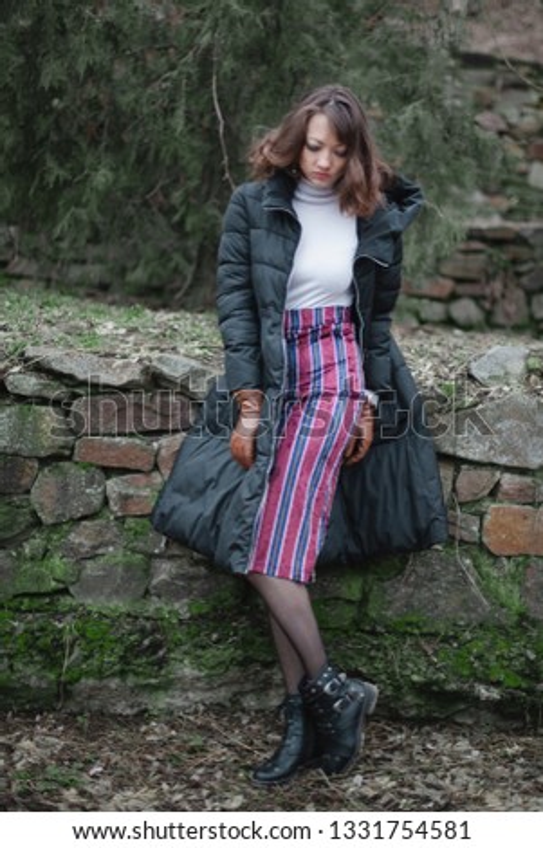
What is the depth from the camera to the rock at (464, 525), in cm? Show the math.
Edge pixels: (459, 508), (459, 541)
Actual size across the view: about 10.3 cm
Apparent size = 541 - 508 = 33 px
Focal length: about 1030 px
Distance from the camera = focal length * actual size / apparent size = 1030 * 10.3 / 33 = 321.5 cm
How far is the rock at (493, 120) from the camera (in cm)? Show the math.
Edge pixels: (475, 116), (507, 127)
Actual size across the view: about 20.5 cm
Apparent size = sqrt((507 - 475)^2 + (127 - 116)^2) = 34 px
Distance from the camera = focal length * actual size / apparent size = 1030 * 20.5 / 34 = 621.0 cm
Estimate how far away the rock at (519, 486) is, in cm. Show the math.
Edge pixels: (497, 488), (537, 488)
Actual size across the view: about 12.5 cm
Apparent size = 537 - 497 = 40 px
Distance from the camera = focal length * actual size / apparent size = 1030 * 12.5 / 40 = 321.9 cm
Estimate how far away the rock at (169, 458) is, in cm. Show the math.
Edge pixels: (180, 433), (162, 477)
Actual size across the view: about 15.0 cm
Apparent size = sqrt((180 - 162)^2 + (477 - 433)^2) = 48 px
Distance from the camera = focal length * actual size / apparent size = 1030 * 15.0 / 48 = 321.9 cm
